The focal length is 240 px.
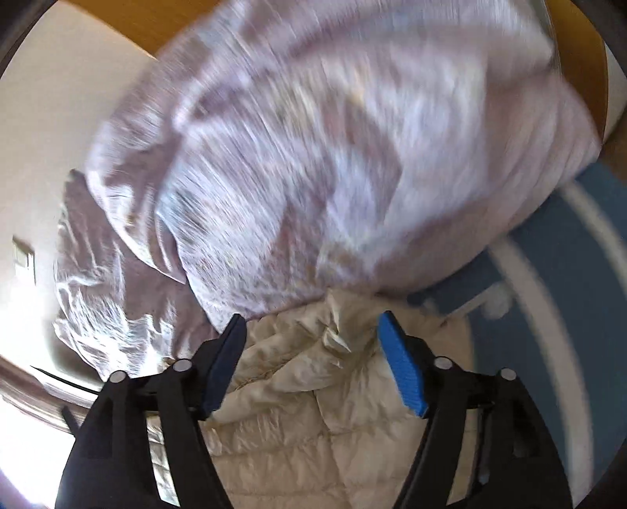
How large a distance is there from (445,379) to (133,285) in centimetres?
39.0

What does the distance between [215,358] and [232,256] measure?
0.132 m

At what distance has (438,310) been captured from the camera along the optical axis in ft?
0.711

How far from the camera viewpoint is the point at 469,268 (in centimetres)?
21.2

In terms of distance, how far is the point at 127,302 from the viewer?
0.955ft

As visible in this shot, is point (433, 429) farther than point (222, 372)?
No

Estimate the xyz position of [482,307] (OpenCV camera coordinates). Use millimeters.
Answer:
(166, 48, 188)

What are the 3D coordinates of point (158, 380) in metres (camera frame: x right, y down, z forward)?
(-0.055, 0.044, 0.065)

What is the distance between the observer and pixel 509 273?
180 millimetres

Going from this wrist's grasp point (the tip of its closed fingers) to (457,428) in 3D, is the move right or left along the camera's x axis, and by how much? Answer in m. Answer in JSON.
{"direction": "right", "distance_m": 0.038}

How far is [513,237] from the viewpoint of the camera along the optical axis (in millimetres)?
189

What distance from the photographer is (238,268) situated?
209mm

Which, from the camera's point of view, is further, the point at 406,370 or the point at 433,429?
the point at 406,370

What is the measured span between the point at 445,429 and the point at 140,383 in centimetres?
10.1

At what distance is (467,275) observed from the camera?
0.211m

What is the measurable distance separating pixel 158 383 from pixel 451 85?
20.4 cm

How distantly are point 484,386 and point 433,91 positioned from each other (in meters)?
0.152

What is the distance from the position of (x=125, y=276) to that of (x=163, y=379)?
323mm

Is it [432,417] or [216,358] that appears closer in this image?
[432,417]

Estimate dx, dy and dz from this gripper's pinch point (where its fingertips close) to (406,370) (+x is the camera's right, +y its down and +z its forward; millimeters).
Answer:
(34, 4, -53)

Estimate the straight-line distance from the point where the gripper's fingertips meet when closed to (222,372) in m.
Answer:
0.061

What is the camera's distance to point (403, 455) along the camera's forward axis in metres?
0.143

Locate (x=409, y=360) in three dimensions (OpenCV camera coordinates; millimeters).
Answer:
(35, 37, 76)

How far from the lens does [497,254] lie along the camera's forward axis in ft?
0.641
